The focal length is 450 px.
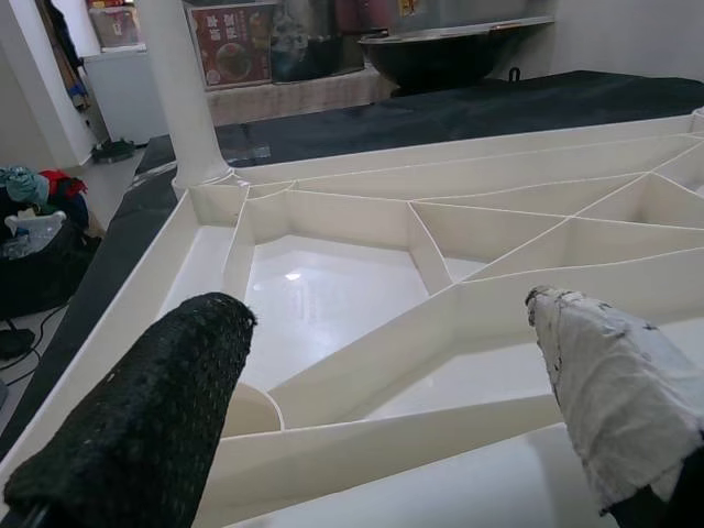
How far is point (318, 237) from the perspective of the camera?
1.045 ft

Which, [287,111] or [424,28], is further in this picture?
[287,111]

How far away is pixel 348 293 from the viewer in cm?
25.6

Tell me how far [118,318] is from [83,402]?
0.500ft

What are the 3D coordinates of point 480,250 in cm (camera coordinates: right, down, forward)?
(7.1, -0.8, 26.5)

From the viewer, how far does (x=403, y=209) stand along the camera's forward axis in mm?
282

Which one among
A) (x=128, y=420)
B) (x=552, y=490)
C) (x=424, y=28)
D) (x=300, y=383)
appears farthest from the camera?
(x=424, y=28)

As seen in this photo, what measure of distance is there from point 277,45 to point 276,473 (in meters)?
1.163

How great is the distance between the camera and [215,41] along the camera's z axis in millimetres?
1080

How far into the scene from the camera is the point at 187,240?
32.4 centimetres

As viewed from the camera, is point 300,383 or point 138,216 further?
point 138,216

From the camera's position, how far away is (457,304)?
18.6cm

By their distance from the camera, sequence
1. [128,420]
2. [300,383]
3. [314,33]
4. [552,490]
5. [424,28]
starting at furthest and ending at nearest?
[314,33] → [424,28] → [300,383] → [552,490] → [128,420]

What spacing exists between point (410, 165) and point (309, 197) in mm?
80

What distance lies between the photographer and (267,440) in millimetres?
128

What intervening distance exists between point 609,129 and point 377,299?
0.898 ft

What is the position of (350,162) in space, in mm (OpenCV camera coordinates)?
(-8, -82, 362)

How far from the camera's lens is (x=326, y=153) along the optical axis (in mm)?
516

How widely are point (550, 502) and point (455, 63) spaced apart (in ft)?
3.166

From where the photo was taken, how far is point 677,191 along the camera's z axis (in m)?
0.262

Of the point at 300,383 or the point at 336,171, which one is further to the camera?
the point at 336,171

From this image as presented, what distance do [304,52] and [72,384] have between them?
44.58 inches

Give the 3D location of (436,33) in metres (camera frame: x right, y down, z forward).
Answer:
(0.150, -0.456, 0.883)
